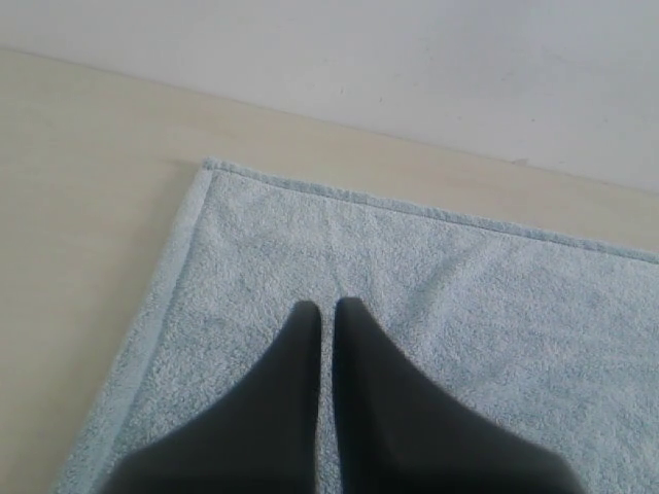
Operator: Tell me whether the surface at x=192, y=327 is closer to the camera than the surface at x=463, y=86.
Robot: yes
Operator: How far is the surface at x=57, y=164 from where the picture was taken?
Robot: 45cm
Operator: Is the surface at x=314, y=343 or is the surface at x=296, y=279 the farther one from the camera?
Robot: the surface at x=296, y=279
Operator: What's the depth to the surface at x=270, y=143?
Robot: 58cm
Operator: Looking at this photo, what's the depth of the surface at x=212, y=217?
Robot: 44cm
